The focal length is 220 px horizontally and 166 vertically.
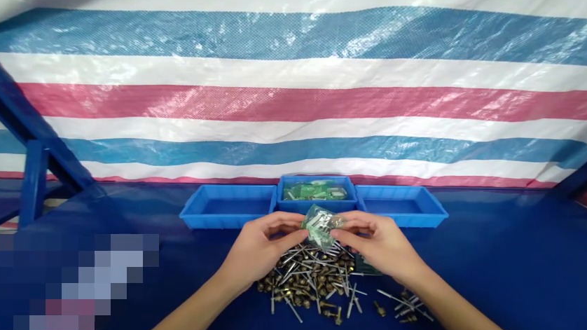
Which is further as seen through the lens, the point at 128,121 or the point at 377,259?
the point at 128,121

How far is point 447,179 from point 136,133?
2.228 ft

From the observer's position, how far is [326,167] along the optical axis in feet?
1.629

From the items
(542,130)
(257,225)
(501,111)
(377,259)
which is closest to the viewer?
(377,259)

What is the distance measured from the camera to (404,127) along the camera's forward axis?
405 mm

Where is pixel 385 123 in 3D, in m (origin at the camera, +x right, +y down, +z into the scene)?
(0.177, -0.106, 0.396)

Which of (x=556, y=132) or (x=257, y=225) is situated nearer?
(x=257, y=225)

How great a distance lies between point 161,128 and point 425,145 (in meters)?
0.520

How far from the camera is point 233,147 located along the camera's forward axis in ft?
1.383

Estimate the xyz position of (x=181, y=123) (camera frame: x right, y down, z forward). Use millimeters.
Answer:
(-198, -99, 392)

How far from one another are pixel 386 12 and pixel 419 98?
182mm

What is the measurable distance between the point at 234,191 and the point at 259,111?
8.43 inches

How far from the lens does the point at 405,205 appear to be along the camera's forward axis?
0.450 m

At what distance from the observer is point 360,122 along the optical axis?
1.276ft

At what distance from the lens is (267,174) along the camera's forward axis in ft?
1.605

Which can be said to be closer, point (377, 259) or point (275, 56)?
point (377, 259)

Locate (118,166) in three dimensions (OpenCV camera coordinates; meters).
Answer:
(-0.370, 0.002, 0.490)

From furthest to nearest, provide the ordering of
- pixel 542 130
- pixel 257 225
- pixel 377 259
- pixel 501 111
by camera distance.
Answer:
pixel 542 130, pixel 501 111, pixel 257 225, pixel 377 259

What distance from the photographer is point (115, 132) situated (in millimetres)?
424

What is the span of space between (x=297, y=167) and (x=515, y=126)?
0.460m

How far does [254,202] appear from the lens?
447 mm

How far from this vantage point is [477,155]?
0.446m

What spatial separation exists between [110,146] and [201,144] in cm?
19.4
